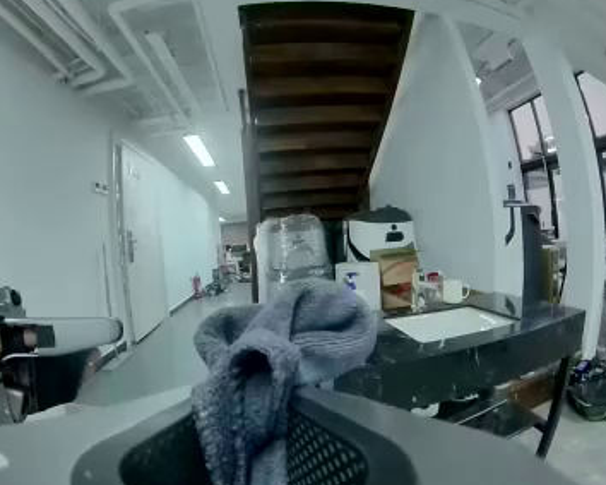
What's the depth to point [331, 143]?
approx. 96.8 in
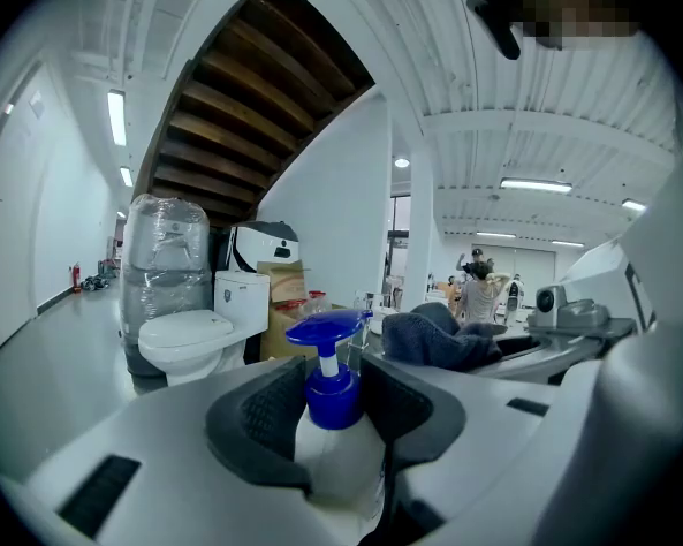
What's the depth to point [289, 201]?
approx. 67.4 in
